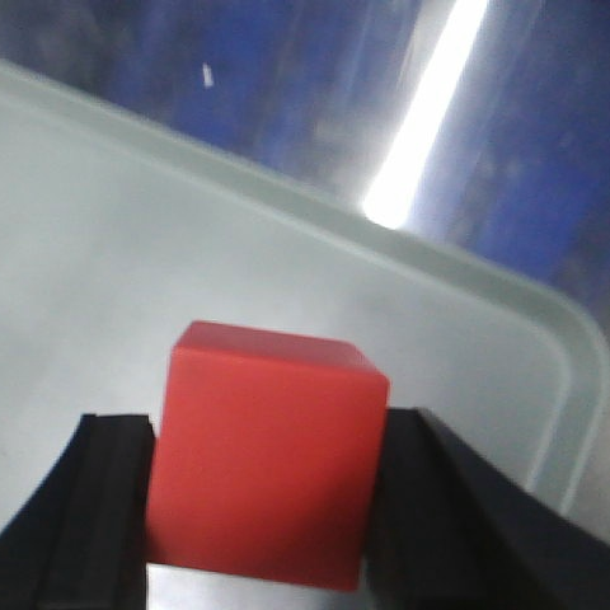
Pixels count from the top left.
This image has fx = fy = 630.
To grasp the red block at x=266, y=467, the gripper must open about 3 cm.
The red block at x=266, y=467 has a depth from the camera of 9 cm.
